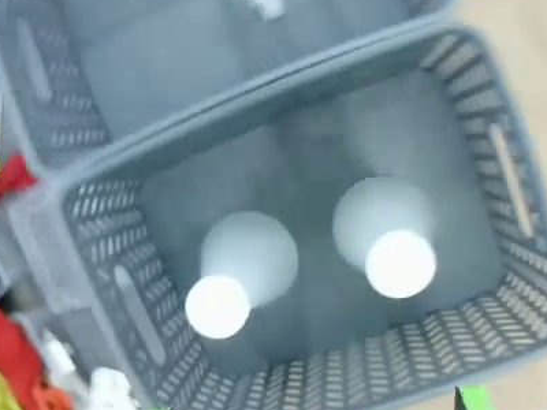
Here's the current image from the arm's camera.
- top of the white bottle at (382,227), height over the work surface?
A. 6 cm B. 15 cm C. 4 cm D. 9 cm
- B
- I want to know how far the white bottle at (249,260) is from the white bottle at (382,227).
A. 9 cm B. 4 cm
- A
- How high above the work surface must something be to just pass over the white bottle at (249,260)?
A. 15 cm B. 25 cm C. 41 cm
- A
